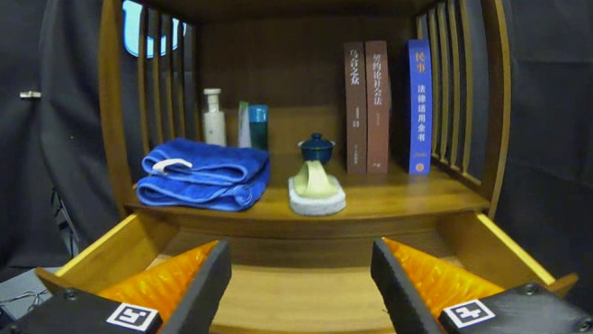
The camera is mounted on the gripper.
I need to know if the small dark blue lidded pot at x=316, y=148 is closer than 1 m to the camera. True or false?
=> true
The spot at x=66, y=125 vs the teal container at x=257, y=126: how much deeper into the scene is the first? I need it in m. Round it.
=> 0.43
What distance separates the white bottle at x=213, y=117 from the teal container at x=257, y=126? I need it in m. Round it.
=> 0.09
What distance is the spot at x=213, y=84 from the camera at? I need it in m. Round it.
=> 0.67
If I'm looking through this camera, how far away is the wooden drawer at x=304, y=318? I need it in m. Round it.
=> 0.32
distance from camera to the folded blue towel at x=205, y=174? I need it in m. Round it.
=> 0.41
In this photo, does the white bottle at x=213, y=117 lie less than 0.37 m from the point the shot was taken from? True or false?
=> false
